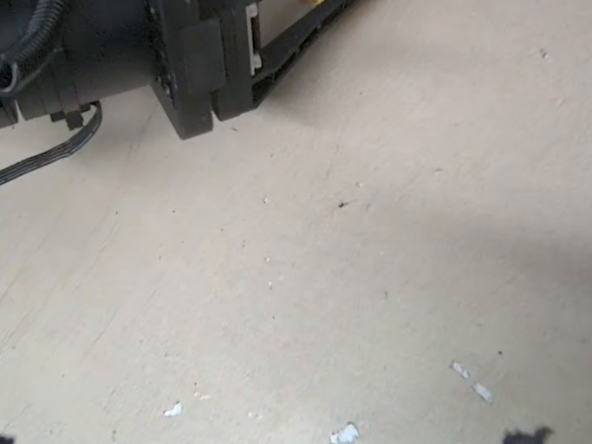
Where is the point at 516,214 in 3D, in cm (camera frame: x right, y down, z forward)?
(7.8, -0.4, 21.8)

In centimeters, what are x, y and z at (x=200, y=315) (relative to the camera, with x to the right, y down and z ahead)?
(-4.4, 3.8, 27.1)

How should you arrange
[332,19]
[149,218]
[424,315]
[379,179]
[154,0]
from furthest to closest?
[149,218] → [332,19] → [379,179] → [424,315] → [154,0]

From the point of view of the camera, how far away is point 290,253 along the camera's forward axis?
0.257m

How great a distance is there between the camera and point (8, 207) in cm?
36.2

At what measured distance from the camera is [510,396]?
0.672 ft

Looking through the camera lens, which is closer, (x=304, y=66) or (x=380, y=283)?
(x=380, y=283)

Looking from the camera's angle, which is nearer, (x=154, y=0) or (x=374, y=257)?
(x=154, y=0)

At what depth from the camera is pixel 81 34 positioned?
0.200 metres

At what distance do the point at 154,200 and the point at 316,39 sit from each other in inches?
4.48

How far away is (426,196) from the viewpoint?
0.235 meters

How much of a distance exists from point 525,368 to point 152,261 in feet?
0.567

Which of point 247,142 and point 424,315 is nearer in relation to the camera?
point 424,315

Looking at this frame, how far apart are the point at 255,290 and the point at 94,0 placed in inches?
5.13

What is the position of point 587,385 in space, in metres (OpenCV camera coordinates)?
(0.089, 0.045, 0.196)

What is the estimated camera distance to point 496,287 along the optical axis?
8.46 inches

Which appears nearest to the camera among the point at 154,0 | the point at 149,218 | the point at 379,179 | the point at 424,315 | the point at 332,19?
the point at 154,0

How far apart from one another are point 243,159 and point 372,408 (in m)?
0.120

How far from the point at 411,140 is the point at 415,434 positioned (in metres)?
0.103

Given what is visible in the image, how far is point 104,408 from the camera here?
11.12 inches

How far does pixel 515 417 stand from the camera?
203 millimetres

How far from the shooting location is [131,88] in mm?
224
